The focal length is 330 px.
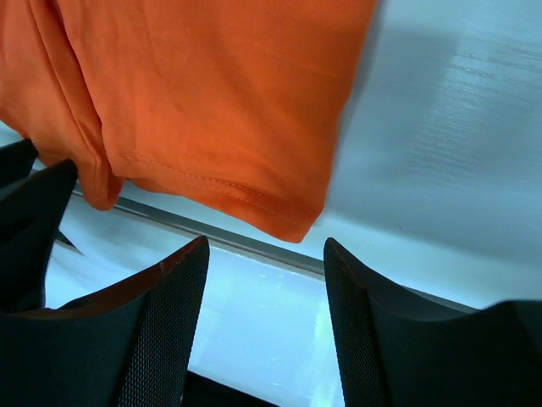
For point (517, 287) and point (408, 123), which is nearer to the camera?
point (408, 123)

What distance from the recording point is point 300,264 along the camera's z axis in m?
0.23

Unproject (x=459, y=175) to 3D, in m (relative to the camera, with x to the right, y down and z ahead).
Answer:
(0.077, -0.011, 0.140)

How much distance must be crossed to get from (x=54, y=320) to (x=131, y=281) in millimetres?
47

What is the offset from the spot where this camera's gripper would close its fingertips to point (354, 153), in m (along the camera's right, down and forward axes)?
(0.040, -0.041, 0.001)

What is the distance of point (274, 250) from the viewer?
0.23 m

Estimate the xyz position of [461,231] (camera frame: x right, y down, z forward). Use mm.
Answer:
(91, 15, 164)

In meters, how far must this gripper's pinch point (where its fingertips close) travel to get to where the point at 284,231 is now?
0.04

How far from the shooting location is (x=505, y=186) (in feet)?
0.45

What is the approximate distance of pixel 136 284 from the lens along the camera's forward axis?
0.299 feet

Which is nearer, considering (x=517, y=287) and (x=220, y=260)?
(x=517, y=287)

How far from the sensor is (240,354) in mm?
459

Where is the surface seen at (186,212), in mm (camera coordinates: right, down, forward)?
(-65, 8, 236)

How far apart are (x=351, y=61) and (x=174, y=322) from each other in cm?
10.5

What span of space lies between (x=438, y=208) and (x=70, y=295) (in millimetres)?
582

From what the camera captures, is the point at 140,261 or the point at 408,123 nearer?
the point at 408,123

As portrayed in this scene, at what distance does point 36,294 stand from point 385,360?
21.7 cm

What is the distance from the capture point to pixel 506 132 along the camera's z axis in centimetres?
12.0

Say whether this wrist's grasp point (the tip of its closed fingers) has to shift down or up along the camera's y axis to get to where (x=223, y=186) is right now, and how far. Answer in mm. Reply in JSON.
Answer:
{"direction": "up", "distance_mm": 27}

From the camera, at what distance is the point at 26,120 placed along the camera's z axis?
0.19m

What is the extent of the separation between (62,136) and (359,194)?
16.9 centimetres

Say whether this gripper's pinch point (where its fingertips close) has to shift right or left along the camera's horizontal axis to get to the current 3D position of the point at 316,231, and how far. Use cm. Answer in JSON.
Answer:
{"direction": "right", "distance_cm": 2.9}

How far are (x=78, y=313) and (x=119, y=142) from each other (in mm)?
137

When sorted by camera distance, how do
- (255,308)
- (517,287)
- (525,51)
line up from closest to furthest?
(525,51), (517,287), (255,308)

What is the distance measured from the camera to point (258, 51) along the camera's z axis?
126 millimetres

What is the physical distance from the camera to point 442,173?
0.14 meters

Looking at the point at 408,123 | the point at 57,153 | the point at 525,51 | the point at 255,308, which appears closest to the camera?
the point at 525,51
